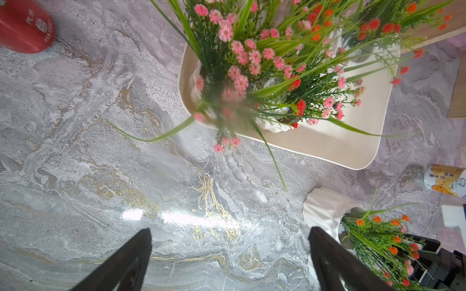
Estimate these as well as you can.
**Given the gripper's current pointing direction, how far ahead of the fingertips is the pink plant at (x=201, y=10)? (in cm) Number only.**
8.8

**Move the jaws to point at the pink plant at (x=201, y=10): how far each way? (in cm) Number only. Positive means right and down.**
[-2.2, -11.6]

